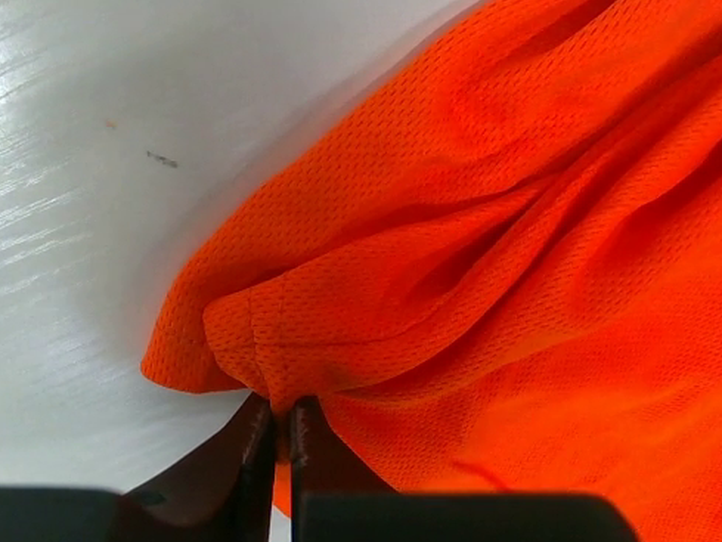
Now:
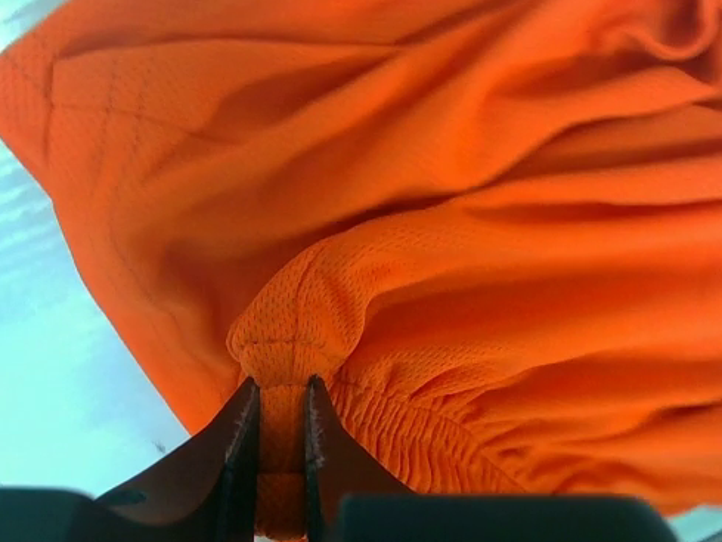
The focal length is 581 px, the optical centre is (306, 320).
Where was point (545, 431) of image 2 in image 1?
hidden
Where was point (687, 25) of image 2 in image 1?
out of view
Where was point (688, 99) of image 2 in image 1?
out of view
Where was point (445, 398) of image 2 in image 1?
hidden
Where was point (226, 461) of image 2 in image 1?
on the gripper
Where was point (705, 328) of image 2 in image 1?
out of view
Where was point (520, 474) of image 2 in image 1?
out of view
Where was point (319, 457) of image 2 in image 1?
on the gripper
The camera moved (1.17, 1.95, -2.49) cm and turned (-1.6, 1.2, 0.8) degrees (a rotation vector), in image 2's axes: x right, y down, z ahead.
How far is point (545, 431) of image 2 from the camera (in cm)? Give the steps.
Same point in image 1: hidden, so can't triangulate
Depth by eye ≈ 20.5 cm
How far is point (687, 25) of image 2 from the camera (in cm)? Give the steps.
Same point in image 1: out of view, so can't triangulate
Depth by eye ≈ 15.1 cm
